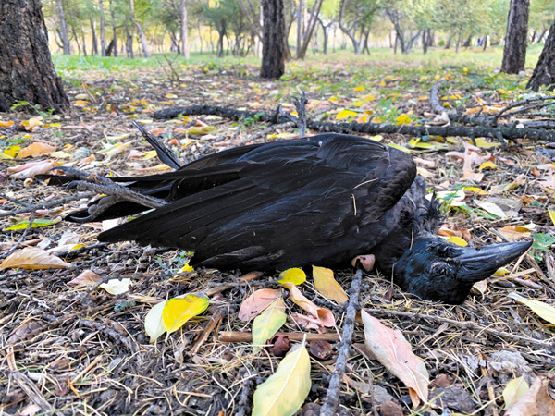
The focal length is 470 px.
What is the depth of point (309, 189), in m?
0.44
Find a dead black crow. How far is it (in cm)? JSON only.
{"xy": [305, 215], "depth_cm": 43.0}
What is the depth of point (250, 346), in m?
0.37
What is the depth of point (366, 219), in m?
0.44
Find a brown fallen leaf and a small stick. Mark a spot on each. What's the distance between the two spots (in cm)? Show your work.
Brown fallen leaf: at (397, 357), depth ≈ 35.6 cm
Small stick: at (280, 334), depth ≈ 38.4 cm
Gap in the image plane ≈ 8.8 cm
Depth gap = 38.4 − 35.6 = 2.8 cm
Distance = √(gap in the image plane² + depth gap²) = √(8.8² + 2.8²) = 9.2 cm
